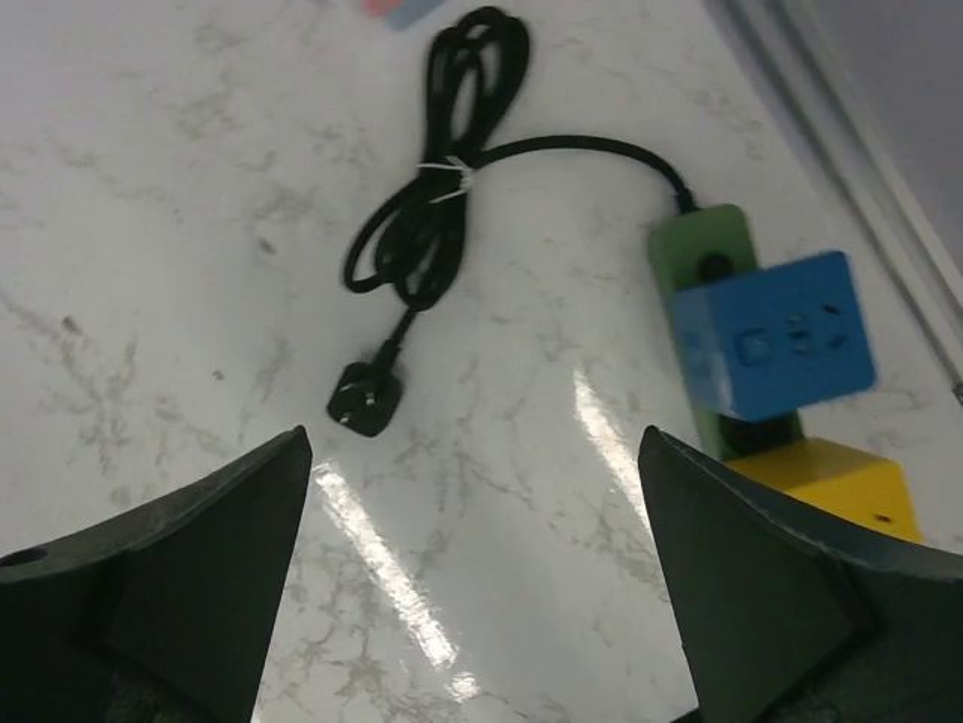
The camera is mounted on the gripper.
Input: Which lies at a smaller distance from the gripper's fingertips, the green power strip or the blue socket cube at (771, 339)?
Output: blue socket cube
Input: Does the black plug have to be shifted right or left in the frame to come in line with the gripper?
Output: right
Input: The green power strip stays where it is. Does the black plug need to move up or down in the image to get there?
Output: up
